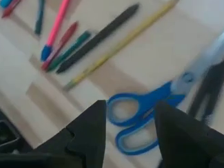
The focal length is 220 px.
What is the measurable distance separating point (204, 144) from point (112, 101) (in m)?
0.219

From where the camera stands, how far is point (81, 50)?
30.1 centimetres

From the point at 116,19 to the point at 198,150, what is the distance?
237 millimetres

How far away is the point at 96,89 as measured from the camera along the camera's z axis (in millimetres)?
297

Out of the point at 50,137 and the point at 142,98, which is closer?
the point at 142,98

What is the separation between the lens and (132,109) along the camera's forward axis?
0.904 ft

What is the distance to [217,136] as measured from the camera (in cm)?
7.1

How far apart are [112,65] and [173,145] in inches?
8.26

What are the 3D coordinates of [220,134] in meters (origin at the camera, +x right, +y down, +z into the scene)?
(0.034, 0.016, 0.072)

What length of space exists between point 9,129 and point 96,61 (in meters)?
0.174

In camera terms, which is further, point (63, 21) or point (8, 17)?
point (8, 17)

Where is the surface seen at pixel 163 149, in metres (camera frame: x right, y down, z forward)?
(0.021, 0.027, 0.095)

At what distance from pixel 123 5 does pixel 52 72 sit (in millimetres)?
140

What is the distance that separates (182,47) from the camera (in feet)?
0.822

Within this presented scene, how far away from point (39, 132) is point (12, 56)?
131 millimetres

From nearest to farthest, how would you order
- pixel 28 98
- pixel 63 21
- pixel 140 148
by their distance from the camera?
pixel 140 148
pixel 63 21
pixel 28 98

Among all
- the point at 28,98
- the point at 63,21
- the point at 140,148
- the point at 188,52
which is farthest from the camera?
the point at 28,98

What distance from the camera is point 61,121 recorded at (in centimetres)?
32.1

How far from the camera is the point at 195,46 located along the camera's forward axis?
0.245m

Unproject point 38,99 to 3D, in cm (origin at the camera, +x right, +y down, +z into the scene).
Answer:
(-11.1, 2.3, 33.8)

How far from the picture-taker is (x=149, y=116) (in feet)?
0.856

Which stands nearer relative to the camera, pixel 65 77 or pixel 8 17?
pixel 65 77

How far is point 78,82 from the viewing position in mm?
308
